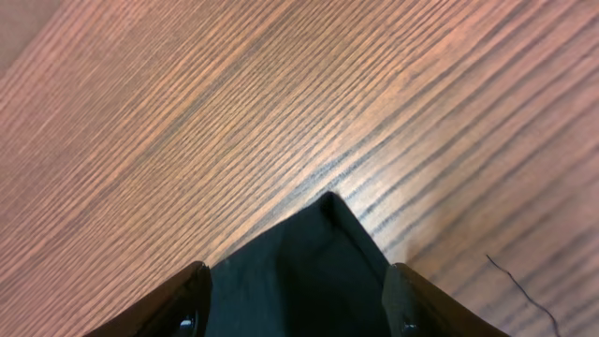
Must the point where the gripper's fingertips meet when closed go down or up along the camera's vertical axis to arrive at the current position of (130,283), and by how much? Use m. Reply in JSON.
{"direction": "down", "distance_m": 0.033}

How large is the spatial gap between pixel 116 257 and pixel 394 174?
0.169 metres

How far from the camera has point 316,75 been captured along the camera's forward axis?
0.532 feet

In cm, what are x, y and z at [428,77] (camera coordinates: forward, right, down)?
(14.3, 6.2, -4.3)

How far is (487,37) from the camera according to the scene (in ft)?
0.452

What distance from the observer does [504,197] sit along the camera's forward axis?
0.125 m

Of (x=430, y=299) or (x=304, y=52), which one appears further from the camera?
(x=304, y=52)

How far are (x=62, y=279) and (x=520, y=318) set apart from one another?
252mm

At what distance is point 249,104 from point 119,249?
11.9 centimetres

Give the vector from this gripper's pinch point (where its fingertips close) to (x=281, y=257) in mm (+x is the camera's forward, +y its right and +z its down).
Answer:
(57, -8, 10)

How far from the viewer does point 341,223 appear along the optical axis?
0.475ft

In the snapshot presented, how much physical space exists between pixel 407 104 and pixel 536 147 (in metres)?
0.055

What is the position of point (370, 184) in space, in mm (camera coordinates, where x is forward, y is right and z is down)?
(143, 35, 8)

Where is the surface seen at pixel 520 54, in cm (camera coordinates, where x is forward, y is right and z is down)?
(13.2, 9.8, -4.9)

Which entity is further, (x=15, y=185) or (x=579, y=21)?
(x=15, y=185)

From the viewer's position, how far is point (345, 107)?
154 mm

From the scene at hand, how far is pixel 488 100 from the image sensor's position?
133 mm

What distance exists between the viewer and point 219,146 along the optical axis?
0.174 metres

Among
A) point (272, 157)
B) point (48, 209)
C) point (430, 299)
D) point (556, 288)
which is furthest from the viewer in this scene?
point (48, 209)

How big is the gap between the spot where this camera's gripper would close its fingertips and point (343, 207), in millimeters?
58

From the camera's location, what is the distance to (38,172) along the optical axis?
220mm

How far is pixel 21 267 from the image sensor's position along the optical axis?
20.9cm

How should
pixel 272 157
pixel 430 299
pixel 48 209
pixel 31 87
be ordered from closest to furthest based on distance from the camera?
pixel 430 299 < pixel 272 157 < pixel 48 209 < pixel 31 87

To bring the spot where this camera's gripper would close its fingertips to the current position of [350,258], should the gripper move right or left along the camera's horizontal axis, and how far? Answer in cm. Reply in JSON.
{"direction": "right", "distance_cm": 2.5}

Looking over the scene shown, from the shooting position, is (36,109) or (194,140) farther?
(36,109)

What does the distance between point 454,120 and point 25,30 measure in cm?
32.6

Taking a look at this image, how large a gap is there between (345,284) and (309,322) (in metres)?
0.025
